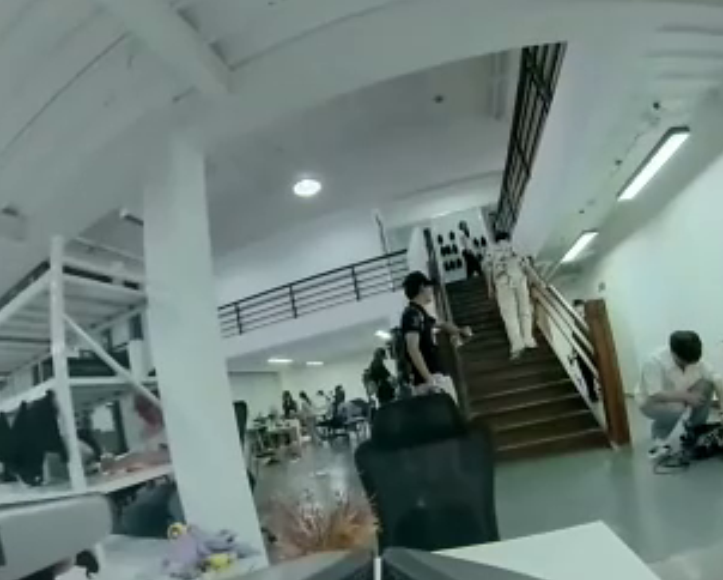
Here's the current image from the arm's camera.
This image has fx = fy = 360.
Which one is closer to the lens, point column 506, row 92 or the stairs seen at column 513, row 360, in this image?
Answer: the stairs seen at column 513, row 360
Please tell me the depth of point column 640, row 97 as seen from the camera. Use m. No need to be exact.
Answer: 2.16 m
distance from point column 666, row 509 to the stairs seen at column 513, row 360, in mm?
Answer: 2651 mm
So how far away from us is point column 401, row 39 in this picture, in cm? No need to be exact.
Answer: 155 cm
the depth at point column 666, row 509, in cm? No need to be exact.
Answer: 126 cm
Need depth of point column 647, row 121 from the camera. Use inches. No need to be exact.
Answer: 95 in
